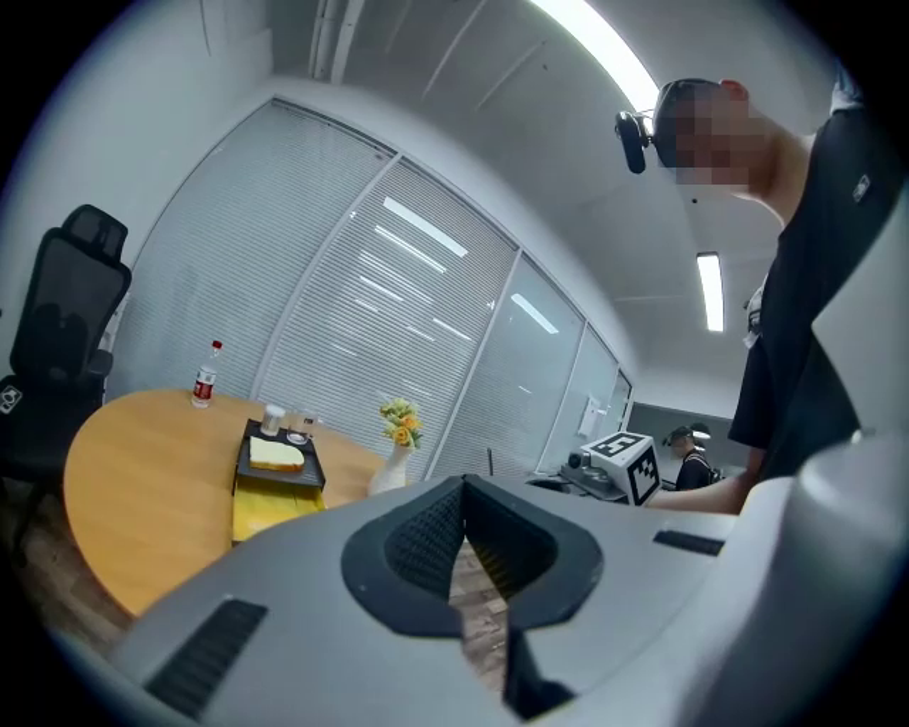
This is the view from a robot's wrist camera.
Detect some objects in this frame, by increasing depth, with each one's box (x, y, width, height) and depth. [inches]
- bread slice: [250, 437, 54, 34]; 14.8 in
- black tray: [237, 419, 88, 71]; 17.4 in
- white jar: [260, 405, 25, 31]; 18.6 in
- orange flower bouquet: [379, 398, 43, 51]; 20.2 in
- white vase: [369, 443, 44, 53]; 21.7 in

